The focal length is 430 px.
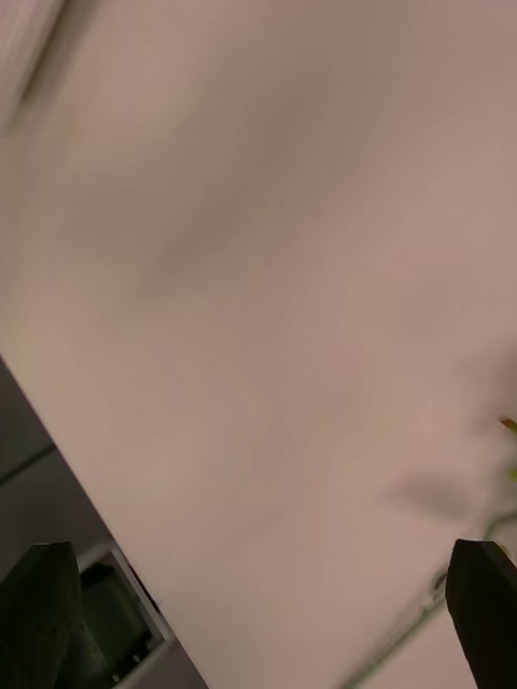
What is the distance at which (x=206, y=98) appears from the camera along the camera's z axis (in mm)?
336

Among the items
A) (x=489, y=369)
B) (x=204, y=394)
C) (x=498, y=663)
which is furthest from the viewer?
(x=204, y=394)

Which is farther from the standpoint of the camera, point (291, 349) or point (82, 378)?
point (82, 378)

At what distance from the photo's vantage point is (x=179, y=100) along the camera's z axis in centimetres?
34.9

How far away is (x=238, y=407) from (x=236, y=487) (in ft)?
0.227

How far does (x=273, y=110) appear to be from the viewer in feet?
1.017

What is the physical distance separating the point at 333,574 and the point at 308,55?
1.248 feet

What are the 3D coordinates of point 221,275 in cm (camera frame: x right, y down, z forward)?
(-2.6, -5.8, 34.4)

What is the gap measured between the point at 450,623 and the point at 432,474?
0.104m

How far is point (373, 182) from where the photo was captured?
0.922ft

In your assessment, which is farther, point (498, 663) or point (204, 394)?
point (204, 394)

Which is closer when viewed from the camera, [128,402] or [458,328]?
[458,328]

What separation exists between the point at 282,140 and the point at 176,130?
101mm

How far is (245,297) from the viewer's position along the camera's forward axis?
0.336 m

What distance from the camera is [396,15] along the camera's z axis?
0.265m

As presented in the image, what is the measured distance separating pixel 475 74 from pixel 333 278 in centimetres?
14.5

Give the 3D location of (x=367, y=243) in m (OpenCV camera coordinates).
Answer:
(0.078, -0.069, 0.287)

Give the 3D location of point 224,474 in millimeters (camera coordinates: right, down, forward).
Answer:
(-24, 109, 361)

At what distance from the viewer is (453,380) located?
26.9cm

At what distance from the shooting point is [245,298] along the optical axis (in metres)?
0.336

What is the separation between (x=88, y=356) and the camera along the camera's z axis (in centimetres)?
42.9

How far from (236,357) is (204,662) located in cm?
29.4

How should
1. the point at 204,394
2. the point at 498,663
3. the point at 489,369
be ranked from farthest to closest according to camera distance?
the point at 204,394
the point at 489,369
the point at 498,663
